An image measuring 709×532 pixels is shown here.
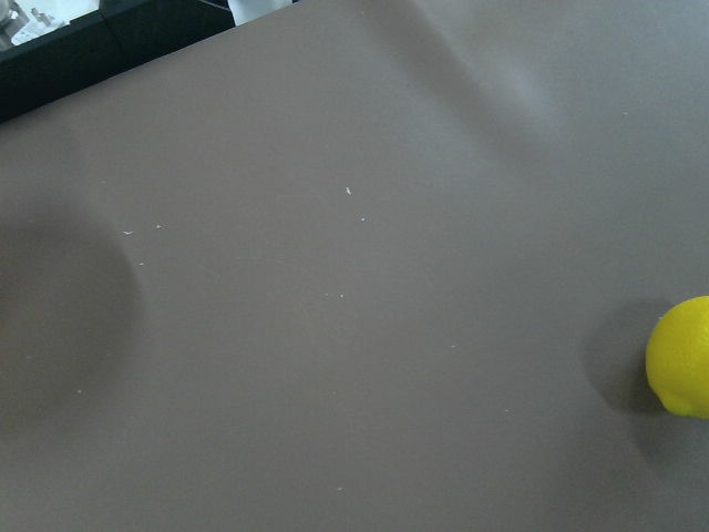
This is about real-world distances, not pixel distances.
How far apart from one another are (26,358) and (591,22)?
0.564 m

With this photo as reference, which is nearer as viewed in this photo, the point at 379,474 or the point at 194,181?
the point at 379,474

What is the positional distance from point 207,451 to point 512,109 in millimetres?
373

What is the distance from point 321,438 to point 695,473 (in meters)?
0.262

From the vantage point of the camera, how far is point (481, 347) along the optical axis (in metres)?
0.386

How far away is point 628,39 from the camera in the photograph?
0.481 meters

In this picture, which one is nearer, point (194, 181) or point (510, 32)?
point (194, 181)

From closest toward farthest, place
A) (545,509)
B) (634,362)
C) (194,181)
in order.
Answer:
(545,509) < (634,362) < (194,181)

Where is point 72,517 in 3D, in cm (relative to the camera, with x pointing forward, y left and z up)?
(34.5, 19.0, -16.7)

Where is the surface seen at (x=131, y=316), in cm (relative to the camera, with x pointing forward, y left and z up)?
(39.0, 16.9, -3.6)

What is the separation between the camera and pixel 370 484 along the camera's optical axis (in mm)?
353

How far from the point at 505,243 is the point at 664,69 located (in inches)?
9.32

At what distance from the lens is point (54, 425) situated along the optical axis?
36.4 cm

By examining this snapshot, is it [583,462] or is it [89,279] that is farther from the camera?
[89,279]

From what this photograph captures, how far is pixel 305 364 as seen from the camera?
37.9 cm

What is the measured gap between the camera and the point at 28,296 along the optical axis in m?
0.394

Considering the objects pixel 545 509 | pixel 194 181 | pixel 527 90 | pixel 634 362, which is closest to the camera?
pixel 545 509

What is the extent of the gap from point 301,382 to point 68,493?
17.4 cm

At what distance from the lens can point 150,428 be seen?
1.194 feet

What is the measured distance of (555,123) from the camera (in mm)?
450

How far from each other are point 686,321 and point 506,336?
117 millimetres

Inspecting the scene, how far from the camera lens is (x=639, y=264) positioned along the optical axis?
408mm

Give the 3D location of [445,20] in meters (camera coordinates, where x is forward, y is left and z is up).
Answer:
(0.484, -0.085, 0.234)
